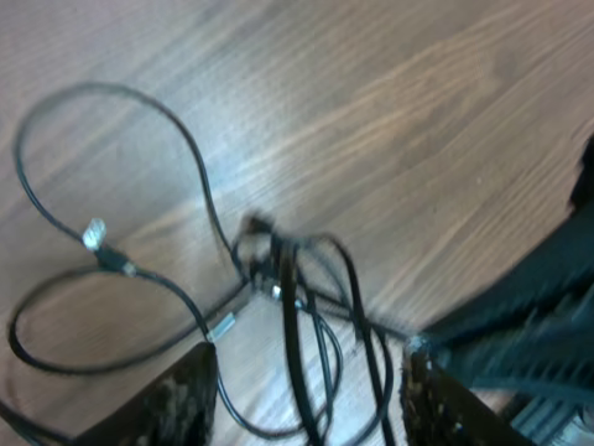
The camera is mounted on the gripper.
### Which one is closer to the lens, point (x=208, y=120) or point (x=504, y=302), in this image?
Point (x=504, y=302).

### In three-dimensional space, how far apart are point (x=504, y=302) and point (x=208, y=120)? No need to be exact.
Approximately 11 inches.

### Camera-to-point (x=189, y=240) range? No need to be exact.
Approximately 13 inches.

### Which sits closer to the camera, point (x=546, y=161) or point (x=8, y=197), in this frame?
Point (x=8, y=197).

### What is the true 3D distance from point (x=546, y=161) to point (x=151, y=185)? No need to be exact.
Approximately 16 inches.

